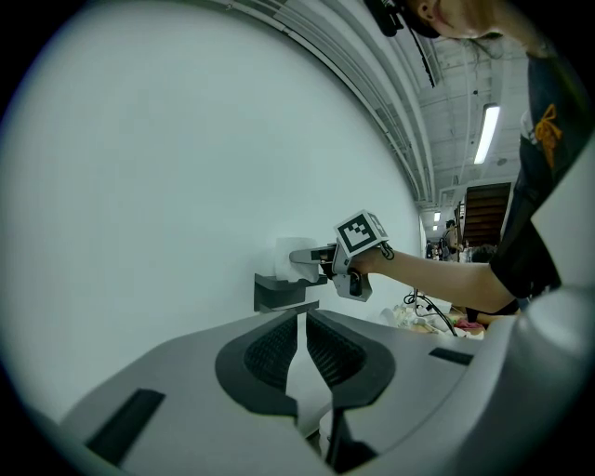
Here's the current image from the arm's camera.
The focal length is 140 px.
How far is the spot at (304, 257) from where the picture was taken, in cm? The depth is 28.8cm.
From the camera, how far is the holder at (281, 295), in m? Around 0.356m.
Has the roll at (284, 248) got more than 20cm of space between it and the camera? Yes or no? Yes
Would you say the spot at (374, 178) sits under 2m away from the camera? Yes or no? Yes
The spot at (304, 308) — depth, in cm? Looks like 32.1cm.
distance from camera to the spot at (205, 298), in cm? 25.2cm, roughly.
